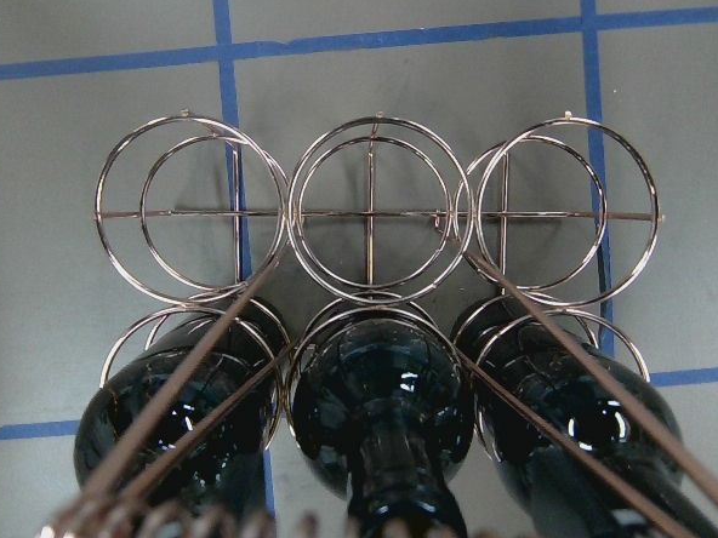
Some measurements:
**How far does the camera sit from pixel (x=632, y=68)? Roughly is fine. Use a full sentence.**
Looking through the camera, pixel (x=632, y=68) is about 0.36 metres away.

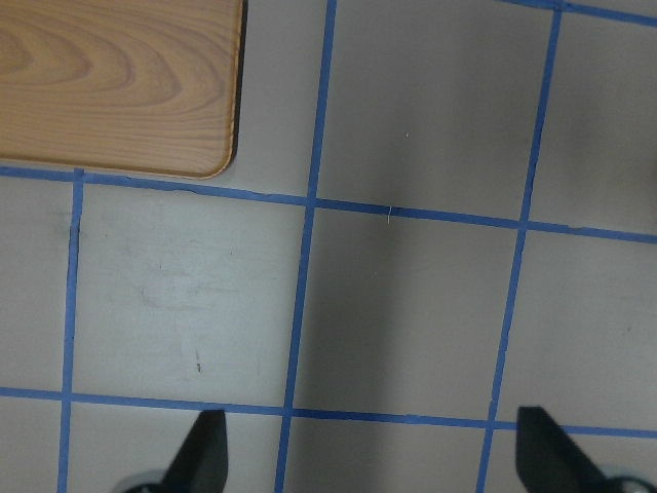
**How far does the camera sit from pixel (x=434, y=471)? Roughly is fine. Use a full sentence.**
Looking through the camera, pixel (x=434, y=471) is about 0.56 metres away.

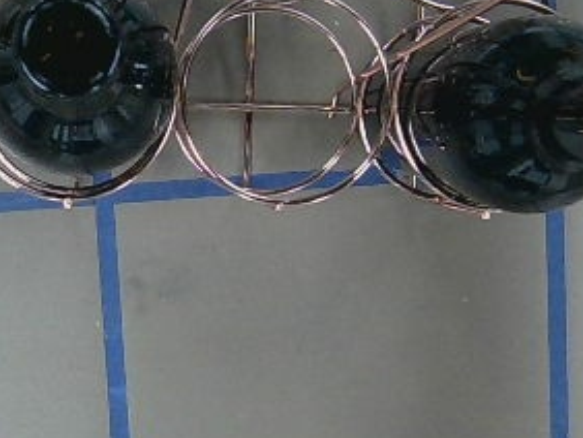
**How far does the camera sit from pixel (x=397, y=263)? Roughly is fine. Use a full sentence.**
Looking through the camera, pixel (x=397, y=263) is about 0.51 metres away.

